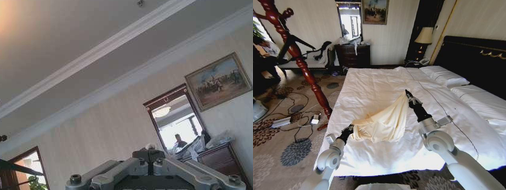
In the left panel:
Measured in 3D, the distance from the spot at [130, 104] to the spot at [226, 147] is 1.7 m.
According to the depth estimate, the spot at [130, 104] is 4.0 m from the camera.
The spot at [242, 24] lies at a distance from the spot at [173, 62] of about 1.1 m.
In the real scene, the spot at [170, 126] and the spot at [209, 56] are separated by 1.2 m, point to point.
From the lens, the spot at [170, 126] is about 3.7 m away.
